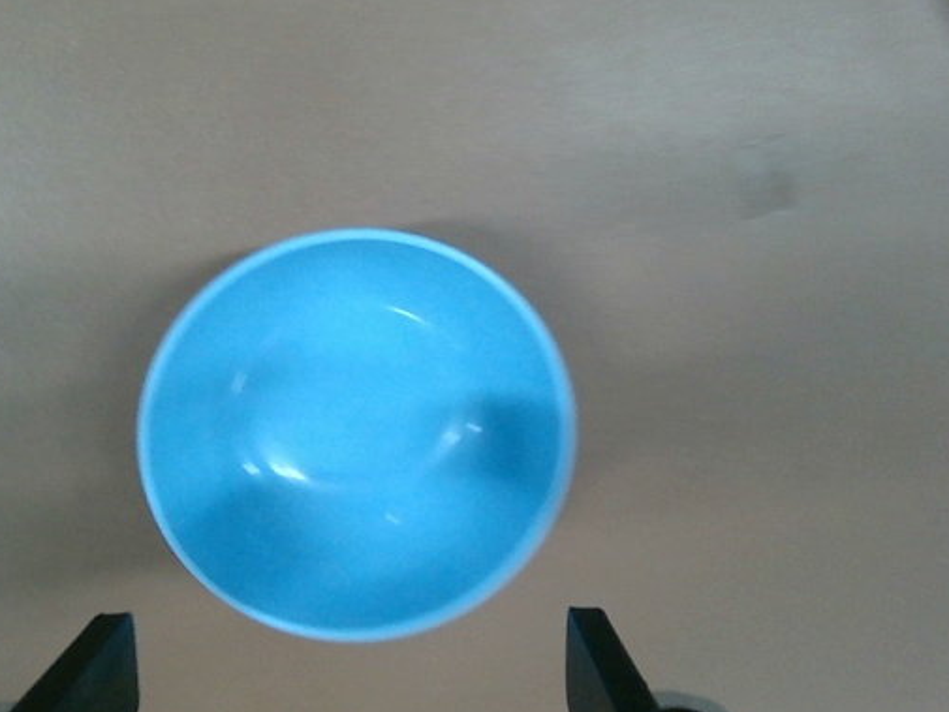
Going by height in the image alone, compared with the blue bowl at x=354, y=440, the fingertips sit lower.
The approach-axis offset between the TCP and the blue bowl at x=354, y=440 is 10.8 centimetres.
